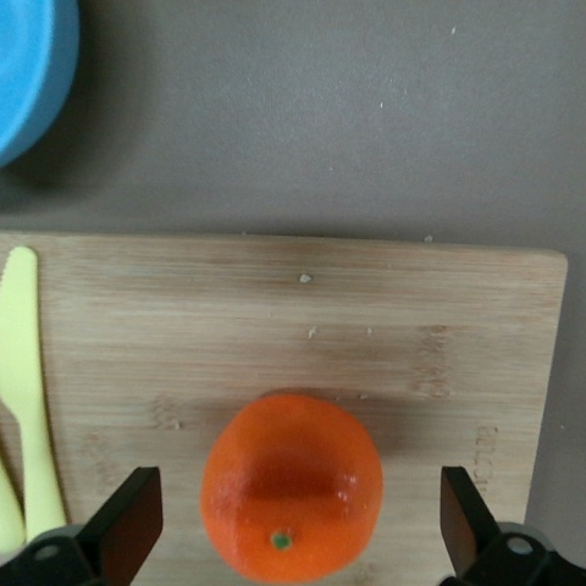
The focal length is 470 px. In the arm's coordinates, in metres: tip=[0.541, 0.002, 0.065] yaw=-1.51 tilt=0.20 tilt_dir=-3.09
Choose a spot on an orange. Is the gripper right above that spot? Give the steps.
Orange: pixel (292, 485)
Where the gripper would land: (304, 461)
Error right in the image ~ -0.004 m
Error up in the image ~ -0.007 m
Image right, in the arm's axes = (cos(yaw), sin(yaw)) = (cos(-1.51), sin(-1.51)) = (0.061, -0.998)
Image up, in the arm's axes = (-sin(yaw), cos(yaw)) = (0.998, 0.061)
Move = error right * image right + error up * image up = -0.004 * (0.061, -0.998) + (-0.007) * (0.998, 0.061) = (-0.007, 0.004) m
Goal = tip + move = (0.541, 0.002) + (-0.007, 0.004) = (0.534, 0.006) m
Length of the move = sqrt((-0.007)**2 + 0.004**2) = 0.008 m
Lined up (within 0.02 m)? 0.008 < 0.02, so yes
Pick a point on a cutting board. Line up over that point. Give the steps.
Cutting board: pixel (427, 338)
Where the gripper would land: (304, 461)
Error right in the image ~ 0.054 m
Error up in the image ~ 0.027 m
Image right, in the arm's axes = (cos(yaw), sin(yaw)) = (cos(-1.51), sin(-1.51)) = (0.061, -0.998)
Image up, in the arm's axes = (-sin(yaw), cos(yaw)) = (0.998, 0.061)
Move = error right * image right + error up * image up = 0.054 * (0.061, -0.998) + 0.027 * (0.998, 0.061) = (0.030, -0.052) m
Goal = tip + move = (0.541, 0.002) + (0.030, -0.052) = (0.571, -0.050) m
Length of the move = sqrt(0.030**2 + (-0.052)**2) = 0.060 m
Lined up before moving (within 0.02 m)? 0.060 >= 0.02, so no
